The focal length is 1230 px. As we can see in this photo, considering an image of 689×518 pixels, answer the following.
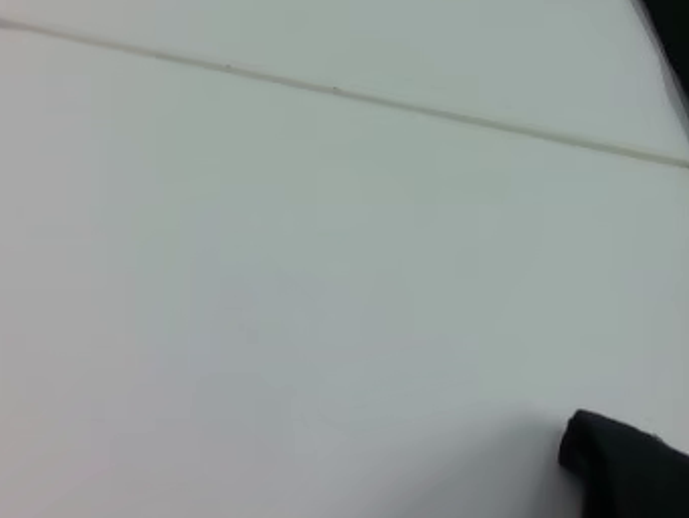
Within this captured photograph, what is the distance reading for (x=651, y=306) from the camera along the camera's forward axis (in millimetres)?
333

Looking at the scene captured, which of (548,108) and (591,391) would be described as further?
(548,108)

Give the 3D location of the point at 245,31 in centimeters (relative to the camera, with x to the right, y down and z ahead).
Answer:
(-3.1, -7.2, 38.6)

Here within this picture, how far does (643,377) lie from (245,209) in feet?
0.361

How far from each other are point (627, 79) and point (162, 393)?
21.9 cm

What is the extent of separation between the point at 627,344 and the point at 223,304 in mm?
105

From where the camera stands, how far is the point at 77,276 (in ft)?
0.957

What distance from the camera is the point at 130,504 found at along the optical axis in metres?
0.249

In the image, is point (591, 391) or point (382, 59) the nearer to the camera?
point (591, 391)

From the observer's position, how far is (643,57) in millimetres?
433

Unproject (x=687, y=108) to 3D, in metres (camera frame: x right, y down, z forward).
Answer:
(0.116, -0.051, 0.414)

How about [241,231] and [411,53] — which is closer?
[241,231]

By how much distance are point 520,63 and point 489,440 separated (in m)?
0.166

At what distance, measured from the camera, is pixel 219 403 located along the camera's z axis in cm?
27.3

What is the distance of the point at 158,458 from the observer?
0.850 ft

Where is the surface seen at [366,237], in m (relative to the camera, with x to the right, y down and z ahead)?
(0.006, -0.006, 0.326)

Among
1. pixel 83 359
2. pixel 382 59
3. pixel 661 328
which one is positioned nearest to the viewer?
pixel 83 359

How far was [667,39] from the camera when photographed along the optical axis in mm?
442

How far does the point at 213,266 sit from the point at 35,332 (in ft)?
0.159

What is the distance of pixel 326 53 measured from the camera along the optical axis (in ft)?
1.272

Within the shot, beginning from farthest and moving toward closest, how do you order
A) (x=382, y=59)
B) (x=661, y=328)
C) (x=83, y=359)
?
1. (x=382, y=59)
2. (x=661, y=328)
3. (x=83, y=359)

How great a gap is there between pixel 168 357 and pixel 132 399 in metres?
0.015

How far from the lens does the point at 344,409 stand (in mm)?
281
